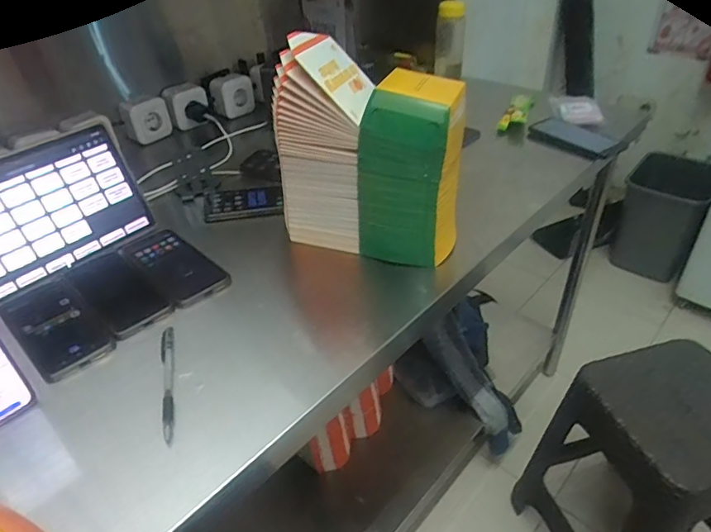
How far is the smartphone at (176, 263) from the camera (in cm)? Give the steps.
Opposite edges: (122, 249), (230, 283)
True span across the line of sight ~ 15.6 cm
Span in pixels = sqrt((230 - 122)**2 + (283 - 249)**2) = 113 px
Focal length ~ 510 px
Distance = focal length * true span / span in pixels = 510 * 15.6 / 113 = 70.4 cm
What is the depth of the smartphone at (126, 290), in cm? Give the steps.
Opposite edges: (92, 258), (147, 325)
True span across the line of sight ~ 11.3 cm
Span in pixels = sqrt((147 - 92)**2 + (325 - 258)**2) = 87 px
Distance = focal length * true span / span in pixels = 510 * 11.3 / 87 = 66.2 cm
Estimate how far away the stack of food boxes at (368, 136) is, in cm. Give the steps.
Opposite edges: (326, 34), (326, 248)
True span across the line of sight ~ 27.5 cm
Span in pixels = 248 - 34 = 214 px
Distance = focal length * true span / span in pixels = 510 * 27.5 / 214 = 65.5 cm
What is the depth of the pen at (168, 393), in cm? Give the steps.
Opposite edges: (167, 327), (169, 446)
True span across the line of sight ~ 12.5 cm
Span in pixels = sqrt((169 - 167)**2 + (446 - 327)**2) = 119 px
Distance = focal length * true span / span in pixels = 510 * 12.5 / 119 = 53.6 cm
